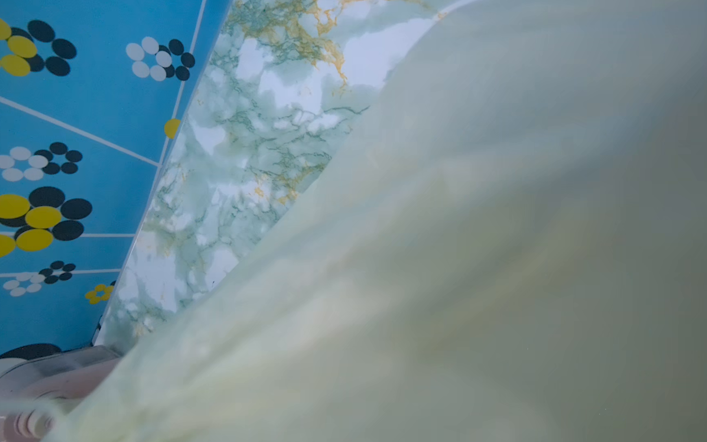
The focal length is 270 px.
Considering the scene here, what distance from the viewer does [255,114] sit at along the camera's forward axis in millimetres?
256

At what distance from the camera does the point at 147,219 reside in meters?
0.32

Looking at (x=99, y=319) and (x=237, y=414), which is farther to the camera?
(x=99, y=319)

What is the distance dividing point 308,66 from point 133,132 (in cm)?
26.3

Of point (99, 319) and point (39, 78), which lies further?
point (99, 319)

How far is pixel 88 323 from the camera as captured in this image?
0.40 m

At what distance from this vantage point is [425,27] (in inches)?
7.39

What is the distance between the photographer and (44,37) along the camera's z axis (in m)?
0.26

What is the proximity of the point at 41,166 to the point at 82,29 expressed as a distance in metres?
0.14

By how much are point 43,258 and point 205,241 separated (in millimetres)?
252

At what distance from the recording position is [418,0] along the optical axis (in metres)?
0.19

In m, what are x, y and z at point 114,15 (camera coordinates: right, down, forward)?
(-0.257, -0.207, 0.287)

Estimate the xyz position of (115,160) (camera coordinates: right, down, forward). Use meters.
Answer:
(-0.299, -0.072, 0.341)

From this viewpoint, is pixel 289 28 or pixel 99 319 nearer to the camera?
pixel 289 28

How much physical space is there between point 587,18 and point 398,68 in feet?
0.35

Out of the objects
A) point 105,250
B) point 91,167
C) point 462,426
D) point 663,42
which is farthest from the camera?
point 105,250

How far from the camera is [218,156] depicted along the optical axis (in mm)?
274

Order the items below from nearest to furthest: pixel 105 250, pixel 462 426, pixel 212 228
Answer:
1. pixel 462 426
2. pixel 212 228
3. pixel 105 250

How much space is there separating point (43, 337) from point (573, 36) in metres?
0.64

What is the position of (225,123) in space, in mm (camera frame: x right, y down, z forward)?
(-130, -93, 275)

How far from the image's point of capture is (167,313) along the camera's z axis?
28.1cm

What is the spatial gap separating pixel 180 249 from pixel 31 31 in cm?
23.4

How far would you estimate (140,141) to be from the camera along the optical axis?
13.67 inches
